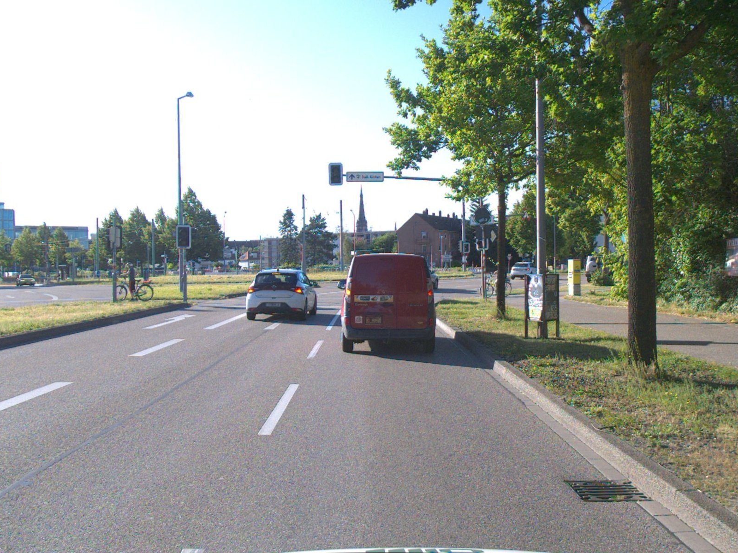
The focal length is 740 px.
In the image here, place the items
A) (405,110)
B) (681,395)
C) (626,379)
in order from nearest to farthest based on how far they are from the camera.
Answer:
(681,395)
(626,379)
(405,110)

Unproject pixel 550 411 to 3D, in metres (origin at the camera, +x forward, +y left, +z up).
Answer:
(8.16, -2.00, -1.41)

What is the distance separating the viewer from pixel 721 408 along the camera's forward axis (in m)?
7.55

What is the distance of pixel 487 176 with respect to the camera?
19033 millimetres

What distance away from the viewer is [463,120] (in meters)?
19.0

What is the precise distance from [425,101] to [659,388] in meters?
11.1

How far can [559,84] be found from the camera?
1059 centimetres

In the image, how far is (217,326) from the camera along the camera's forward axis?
1943 cm

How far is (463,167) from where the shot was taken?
21.3 m

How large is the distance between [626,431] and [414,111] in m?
12.7

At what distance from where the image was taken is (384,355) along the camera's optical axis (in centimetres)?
1317

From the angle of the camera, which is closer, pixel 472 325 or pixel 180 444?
pixel 180 444

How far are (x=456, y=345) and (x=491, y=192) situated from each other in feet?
20.1

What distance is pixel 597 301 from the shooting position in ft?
85.9

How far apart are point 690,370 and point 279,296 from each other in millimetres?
13086

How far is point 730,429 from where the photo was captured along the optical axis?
6326 millimetres

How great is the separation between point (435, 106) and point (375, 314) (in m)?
6.98

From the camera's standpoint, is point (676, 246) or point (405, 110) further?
point (676, 246)

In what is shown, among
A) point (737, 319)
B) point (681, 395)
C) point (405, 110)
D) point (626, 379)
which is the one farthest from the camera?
point (405, 110)

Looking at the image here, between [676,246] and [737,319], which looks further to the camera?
[676,246]

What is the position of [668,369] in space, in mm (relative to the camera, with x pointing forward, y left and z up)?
(9189, -3728, -1105)

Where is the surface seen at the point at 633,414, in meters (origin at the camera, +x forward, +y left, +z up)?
(7.17, -2.57, -1.28)

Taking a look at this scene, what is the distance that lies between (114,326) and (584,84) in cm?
1353
